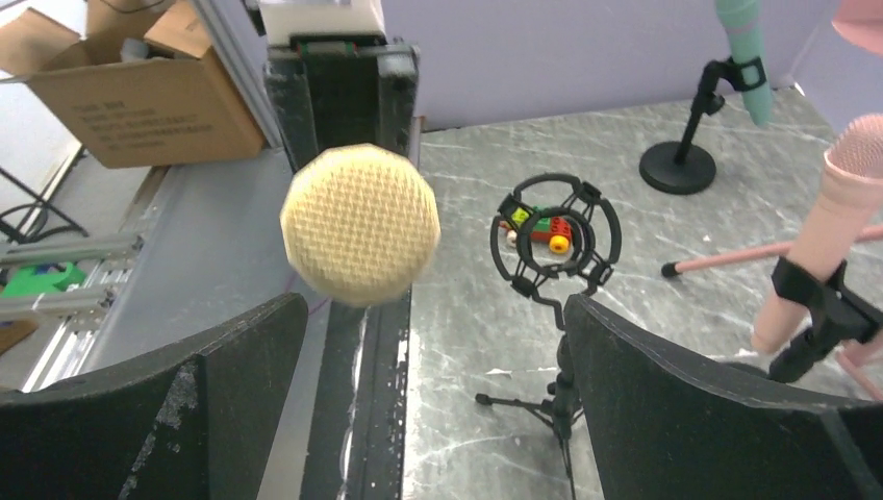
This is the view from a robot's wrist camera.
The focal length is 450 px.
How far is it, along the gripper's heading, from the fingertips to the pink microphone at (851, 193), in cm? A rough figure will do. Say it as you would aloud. Fifteen centimetres
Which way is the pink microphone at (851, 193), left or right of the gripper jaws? Right
